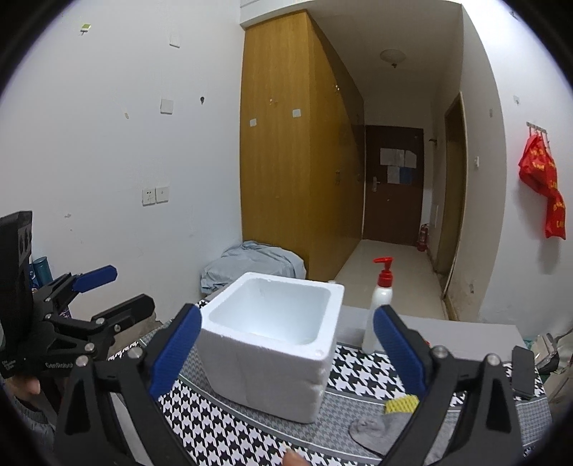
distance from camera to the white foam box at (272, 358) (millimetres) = 212
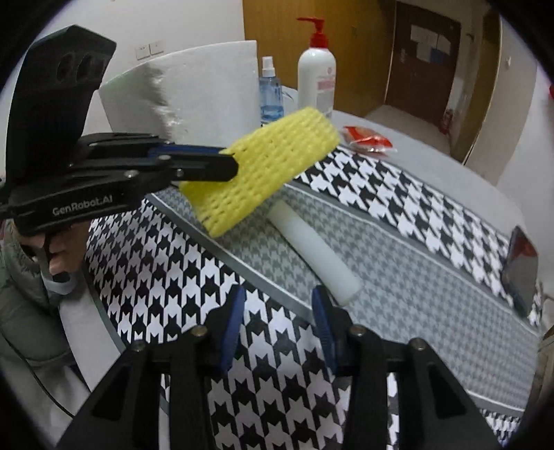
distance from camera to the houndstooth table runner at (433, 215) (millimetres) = 197
